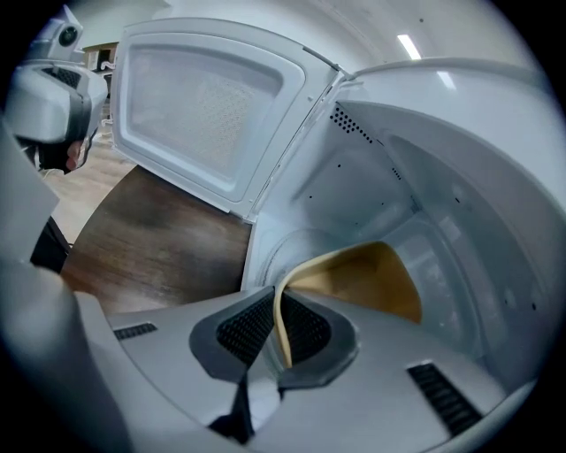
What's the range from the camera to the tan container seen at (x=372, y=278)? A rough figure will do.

6 in.

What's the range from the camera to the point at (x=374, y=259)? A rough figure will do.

6 in.

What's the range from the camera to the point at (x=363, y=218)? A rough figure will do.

10 in.

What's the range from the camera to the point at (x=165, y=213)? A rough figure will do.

7 in.

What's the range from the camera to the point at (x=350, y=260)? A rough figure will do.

6 in.

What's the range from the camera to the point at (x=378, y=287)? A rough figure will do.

6 in.

